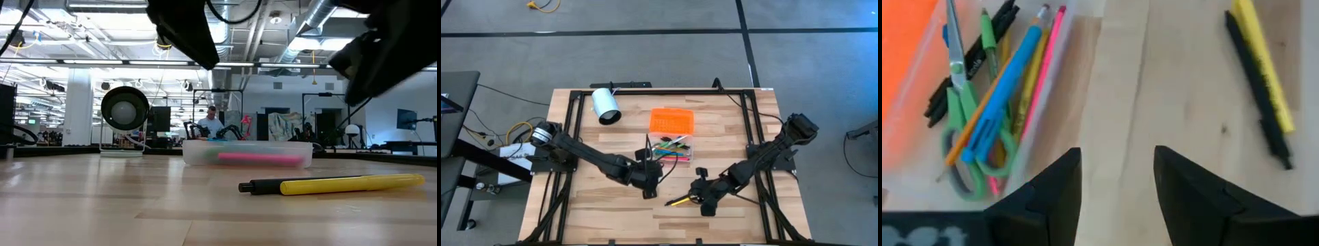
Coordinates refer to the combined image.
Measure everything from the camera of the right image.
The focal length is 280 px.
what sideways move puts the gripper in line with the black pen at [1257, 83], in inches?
Right: 4.9 inches
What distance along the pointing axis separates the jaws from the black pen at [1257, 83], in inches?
5.1 inches
